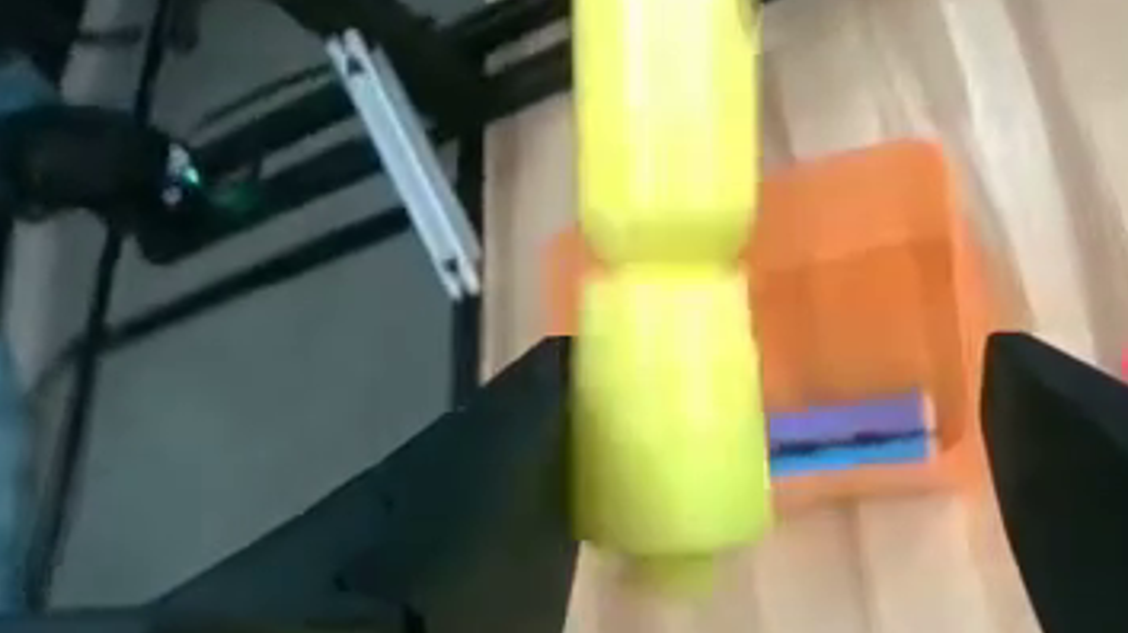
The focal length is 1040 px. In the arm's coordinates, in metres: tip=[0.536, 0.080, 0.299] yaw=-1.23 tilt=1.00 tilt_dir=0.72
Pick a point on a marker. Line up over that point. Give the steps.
Marker: at (666, 126)
Going straight down, the gripper lands at: (804, 389)
Error right in the image ≈ 0.000 m
Error up in the image ≈ 0.016 m
Image right, in the arm's axes = (cos(yaw), sin(yaw)) = (cos(-1.23), sin(-1.23)) = (0.334, -0.942)
Image up, in the arm's axes = (-sin(yaw), cos(yaw)) = (0.942, 0.334)
Move = error right × image right + error up × image up = 0.000 × (0.334, -0.942) + 0.016 × (0.942, 0.334) = (0.015, 0.005) m
New position = tip + move = (0.536, 0.080) + (0.015, 0.005) = (0.551, 0.085) m
Length of the move = √(0.015² + 0.005²) = 0.016 m
Already lined up (within 0.02 m)? 0.016 < 0.02, so yes
